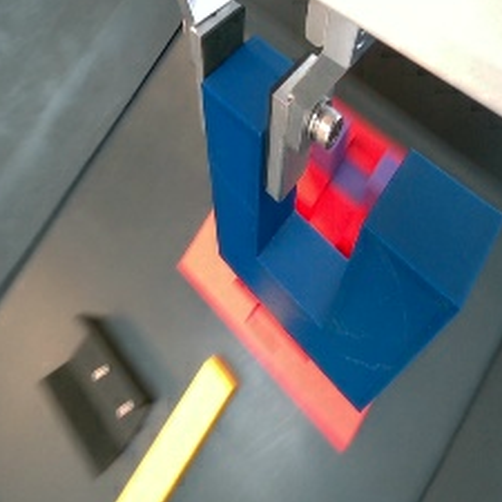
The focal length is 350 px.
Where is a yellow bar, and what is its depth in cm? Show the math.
Pixel: (195, 413)
Edge pixels: (162, 427), (196, 449)
Span in pixels = sqrt((196 - 162)^2 + (449 - 427)^2) = 40 px
True span ≈ 4.3 cm
Depth = focal length * true span / span in pixels = 350 * 4.3 / 40 = 37.6 cm
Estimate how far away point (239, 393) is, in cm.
42.1
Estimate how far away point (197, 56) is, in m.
0.130
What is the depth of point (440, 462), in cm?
36.0
